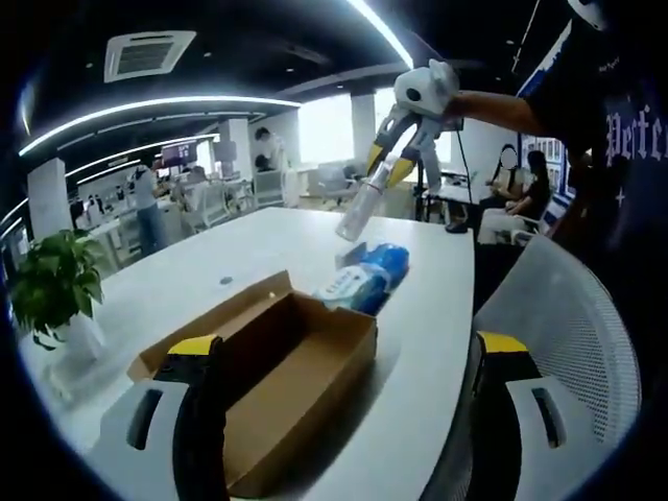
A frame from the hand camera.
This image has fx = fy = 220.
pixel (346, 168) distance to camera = 446 cm
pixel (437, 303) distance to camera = 43 cm
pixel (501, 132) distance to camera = 343 cm
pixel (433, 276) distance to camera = 53 cm
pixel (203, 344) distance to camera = 8 cm
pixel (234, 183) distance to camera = 340 cm
